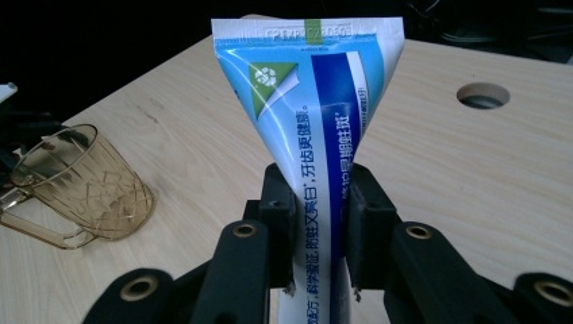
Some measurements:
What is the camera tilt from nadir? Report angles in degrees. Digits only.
45
